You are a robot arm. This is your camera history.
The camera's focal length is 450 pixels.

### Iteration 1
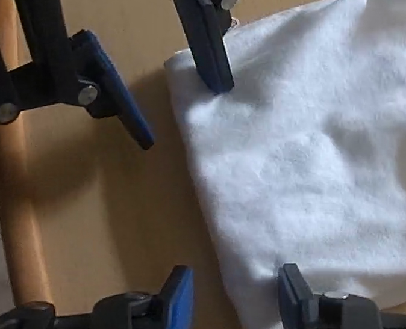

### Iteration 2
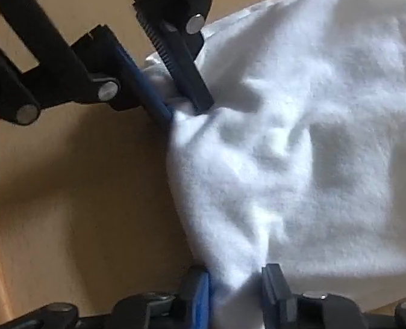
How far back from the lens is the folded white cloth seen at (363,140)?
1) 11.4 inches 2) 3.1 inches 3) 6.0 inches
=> 3)
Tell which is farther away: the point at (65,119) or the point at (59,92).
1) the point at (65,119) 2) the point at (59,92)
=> 1)
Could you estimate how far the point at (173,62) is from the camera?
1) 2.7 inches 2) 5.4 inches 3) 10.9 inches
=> 2)
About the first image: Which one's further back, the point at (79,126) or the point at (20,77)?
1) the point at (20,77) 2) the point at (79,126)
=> 2)
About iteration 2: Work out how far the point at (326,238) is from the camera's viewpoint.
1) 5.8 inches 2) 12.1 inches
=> 1)
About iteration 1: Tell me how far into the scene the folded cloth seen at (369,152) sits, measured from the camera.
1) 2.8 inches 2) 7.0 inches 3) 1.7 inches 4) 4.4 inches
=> 2)
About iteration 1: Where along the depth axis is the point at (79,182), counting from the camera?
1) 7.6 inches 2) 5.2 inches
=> 1)
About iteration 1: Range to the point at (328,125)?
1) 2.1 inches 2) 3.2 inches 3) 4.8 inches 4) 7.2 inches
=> 4)
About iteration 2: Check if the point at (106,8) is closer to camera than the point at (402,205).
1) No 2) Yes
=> 1)
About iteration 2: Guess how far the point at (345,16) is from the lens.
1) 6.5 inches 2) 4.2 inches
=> 1)
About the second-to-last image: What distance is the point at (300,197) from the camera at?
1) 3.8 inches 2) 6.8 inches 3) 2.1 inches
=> 2)
